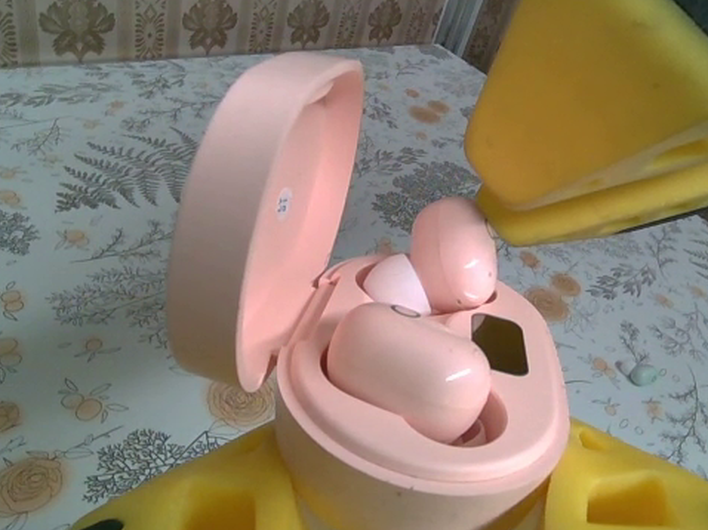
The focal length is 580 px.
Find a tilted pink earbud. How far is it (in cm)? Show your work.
Location: (452, 253)
Edges: (411, 241), (483, 302)
Size in the image = √((483 − 411)² + (302 − 241)²) = 94 px
True size ≈ 1.6 cm
Depth = focal length × true size ÷ size in the image = 580 × 1.6 ÷ 94 = 9.9 cm
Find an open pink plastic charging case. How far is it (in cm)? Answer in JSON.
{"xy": [419, 461], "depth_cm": 6.5}
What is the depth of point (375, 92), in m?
0.70
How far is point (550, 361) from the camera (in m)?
0.09
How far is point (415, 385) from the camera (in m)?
0.07
